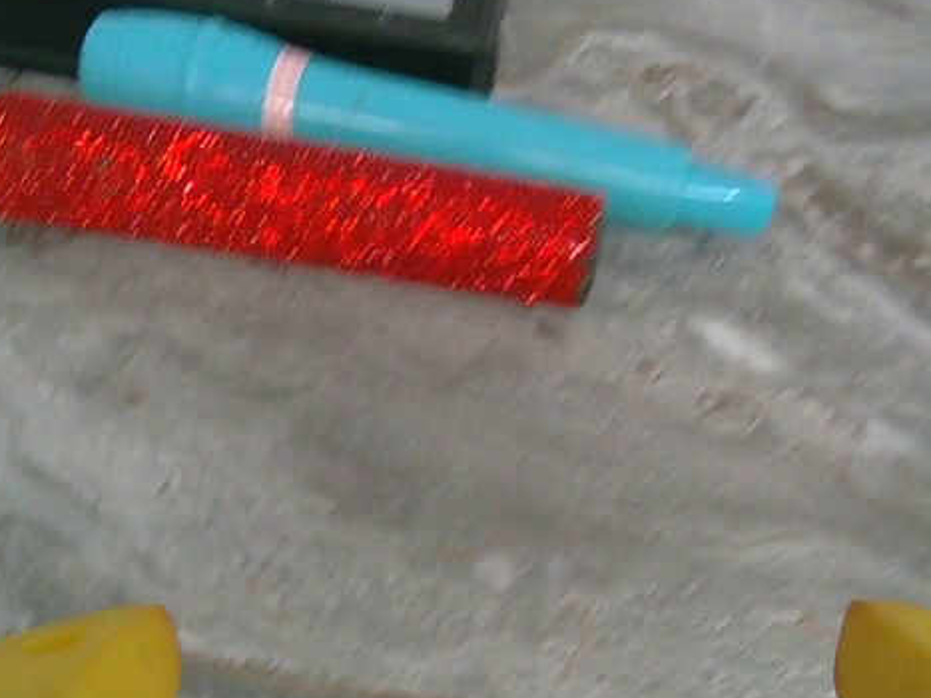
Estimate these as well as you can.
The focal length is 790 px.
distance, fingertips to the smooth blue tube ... 0.201 m
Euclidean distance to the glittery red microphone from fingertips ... 0.176 m
